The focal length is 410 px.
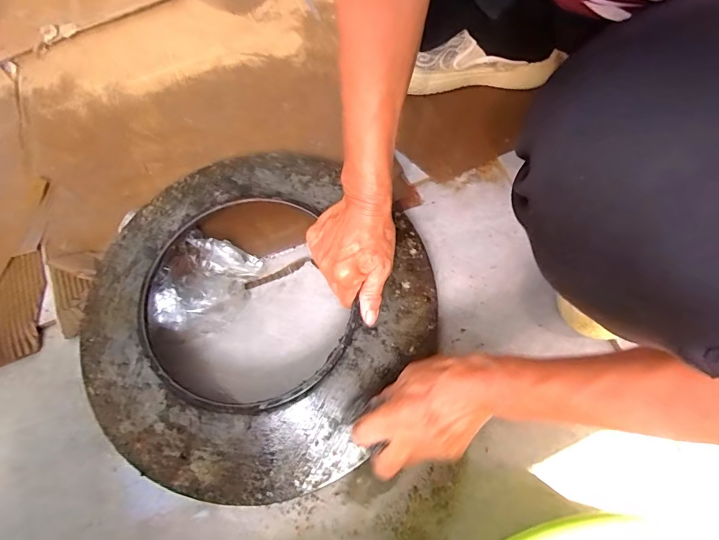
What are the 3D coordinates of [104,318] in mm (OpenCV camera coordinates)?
(-266, 51, 439)

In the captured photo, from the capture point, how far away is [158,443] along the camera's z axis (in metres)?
0.395

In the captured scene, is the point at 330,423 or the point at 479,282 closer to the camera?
the point at 330,423

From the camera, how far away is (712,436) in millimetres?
220

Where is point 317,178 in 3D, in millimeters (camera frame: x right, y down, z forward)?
(-49, -107, 481)

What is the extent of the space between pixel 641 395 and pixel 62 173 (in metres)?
0.654

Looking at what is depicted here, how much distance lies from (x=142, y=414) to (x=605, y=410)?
1.306 ft

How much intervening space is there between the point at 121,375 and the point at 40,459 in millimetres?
122

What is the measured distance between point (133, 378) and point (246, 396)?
0.358ft

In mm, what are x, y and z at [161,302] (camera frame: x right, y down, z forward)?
(-203, 33, 429)

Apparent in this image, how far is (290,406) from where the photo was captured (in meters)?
0.382

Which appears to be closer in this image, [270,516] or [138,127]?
[270,516]

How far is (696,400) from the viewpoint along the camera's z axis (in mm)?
223

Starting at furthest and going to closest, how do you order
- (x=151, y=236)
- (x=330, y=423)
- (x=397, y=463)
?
(x=151, y=236) → (x=330, y=423) → (x=397, y=463)

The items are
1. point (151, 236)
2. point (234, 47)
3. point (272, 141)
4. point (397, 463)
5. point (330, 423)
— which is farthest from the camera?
point (234, 47)

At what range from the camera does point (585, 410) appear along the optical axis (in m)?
0.273

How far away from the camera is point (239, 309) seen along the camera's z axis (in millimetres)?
470

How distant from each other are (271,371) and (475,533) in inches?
9.92

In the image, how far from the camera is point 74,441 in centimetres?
43.0

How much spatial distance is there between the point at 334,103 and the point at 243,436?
1.367 feet

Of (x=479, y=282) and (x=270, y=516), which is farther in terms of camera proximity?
(x=479, y=282)

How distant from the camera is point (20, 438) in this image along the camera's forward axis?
0.435 m

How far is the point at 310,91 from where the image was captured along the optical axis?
0.560 meters
